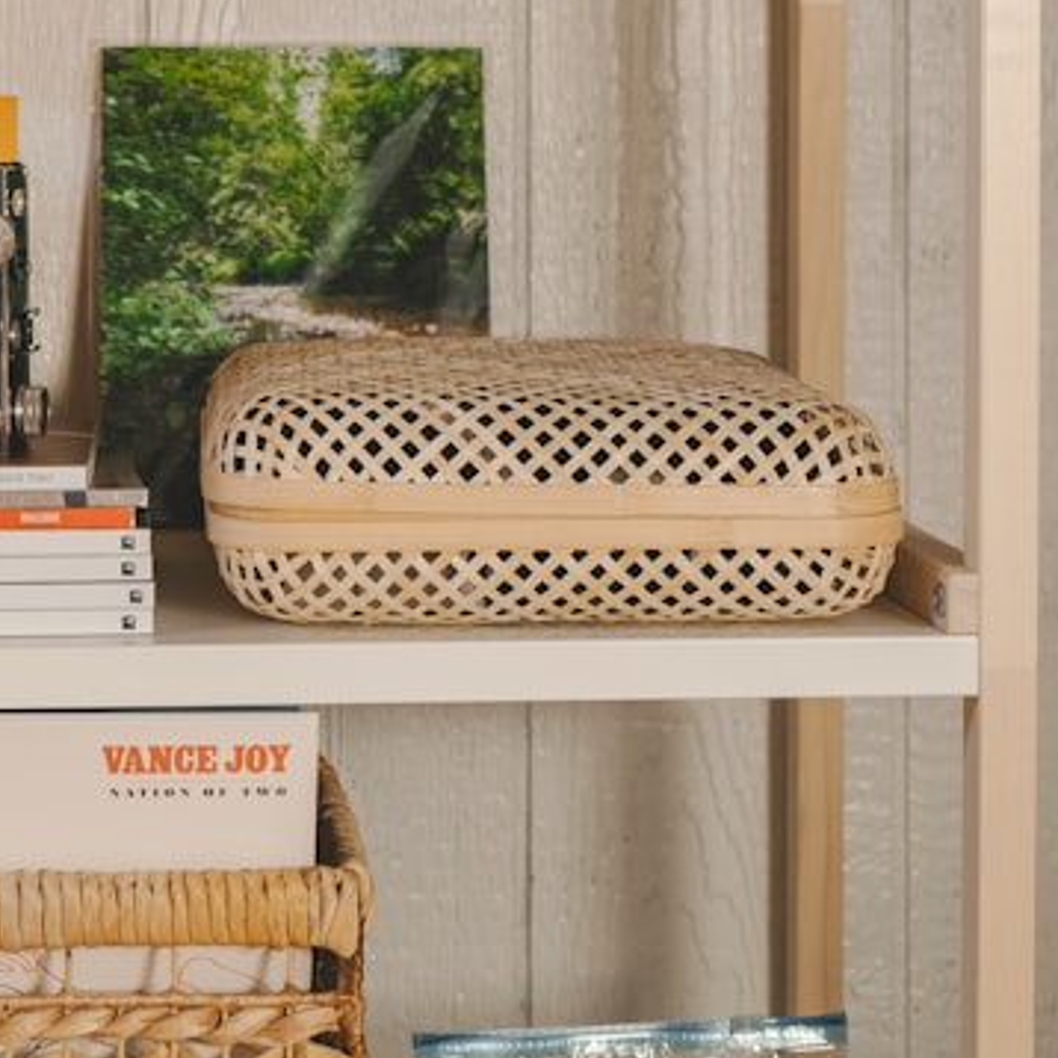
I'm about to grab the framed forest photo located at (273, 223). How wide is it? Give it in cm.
about 17 centimetres
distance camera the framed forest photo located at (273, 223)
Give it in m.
about 1.34 metres
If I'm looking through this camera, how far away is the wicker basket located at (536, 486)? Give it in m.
about 1.10 metres
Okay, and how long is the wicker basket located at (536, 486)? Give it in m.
about 0.26 metres
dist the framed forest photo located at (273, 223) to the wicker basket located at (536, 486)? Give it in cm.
about 27 centimetres
